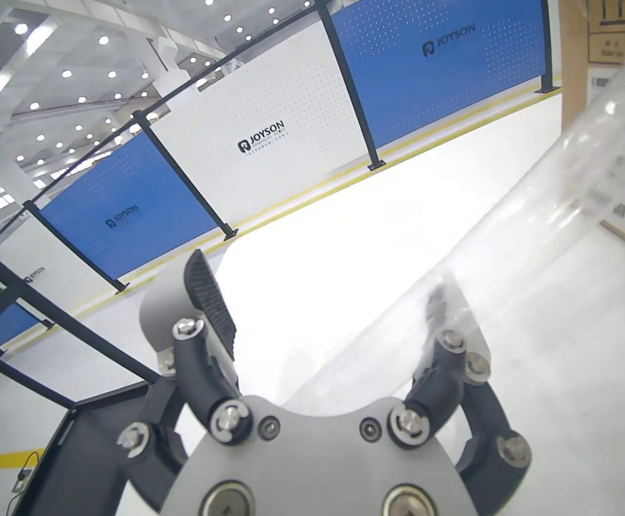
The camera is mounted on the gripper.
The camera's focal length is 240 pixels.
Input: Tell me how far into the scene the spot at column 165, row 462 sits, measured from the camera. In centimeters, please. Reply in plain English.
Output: The camera sees the spot at column 165, row 462 at a depth of 6.2 centimeters.
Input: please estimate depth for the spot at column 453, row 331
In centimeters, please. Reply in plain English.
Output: Relative to the camera, the spot at column 453, row 331 sits at a depth of 8.4 centimeters.
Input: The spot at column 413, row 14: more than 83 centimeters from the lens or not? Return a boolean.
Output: true
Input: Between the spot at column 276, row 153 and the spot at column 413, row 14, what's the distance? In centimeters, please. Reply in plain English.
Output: The spot at column 413, row 14 lies at a distance from the spot at column 276, row 153 of about 131.1 centimeters.
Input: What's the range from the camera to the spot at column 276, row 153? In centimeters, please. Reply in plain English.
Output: The distance between the lens and the spot at column 276, row 153 is 197.6 centimeters.
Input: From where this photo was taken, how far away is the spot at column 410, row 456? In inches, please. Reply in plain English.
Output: The depth of the spot at column 410, row 456 is 2.0 inches.
